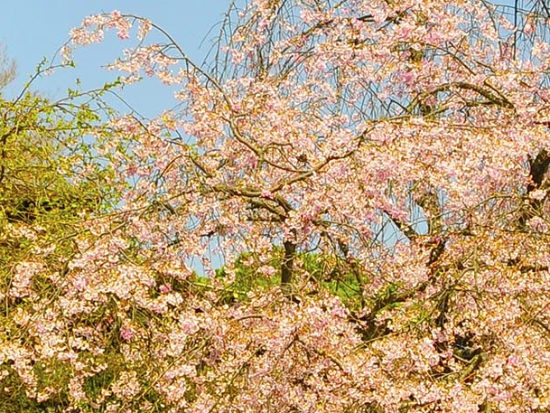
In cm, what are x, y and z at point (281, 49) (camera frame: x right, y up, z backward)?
(4, 88, -1731)

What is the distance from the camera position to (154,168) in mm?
17408

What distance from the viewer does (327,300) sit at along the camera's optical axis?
575 inches

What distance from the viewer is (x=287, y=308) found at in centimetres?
1449

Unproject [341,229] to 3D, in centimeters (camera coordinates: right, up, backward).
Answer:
(34, -12, -1582)

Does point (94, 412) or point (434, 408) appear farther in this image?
point (94, 412)

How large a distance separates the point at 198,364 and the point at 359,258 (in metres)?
1.01

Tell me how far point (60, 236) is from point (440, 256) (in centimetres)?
446

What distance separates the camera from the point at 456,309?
1463 centimetres

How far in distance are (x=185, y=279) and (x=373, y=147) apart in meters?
1.74

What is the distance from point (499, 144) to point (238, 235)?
1865 millimetres

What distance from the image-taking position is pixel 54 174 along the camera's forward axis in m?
21.5

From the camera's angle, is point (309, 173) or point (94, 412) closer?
point (309, 173)

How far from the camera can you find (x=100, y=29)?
58.1ft

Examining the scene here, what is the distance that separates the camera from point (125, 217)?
16514 millimetres

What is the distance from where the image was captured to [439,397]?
13.5 meters

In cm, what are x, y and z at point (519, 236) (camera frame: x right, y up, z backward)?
(115, -14, -1467)

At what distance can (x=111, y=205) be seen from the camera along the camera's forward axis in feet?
66.0

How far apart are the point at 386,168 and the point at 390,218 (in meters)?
0.79

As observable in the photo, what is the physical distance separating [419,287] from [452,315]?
103cm
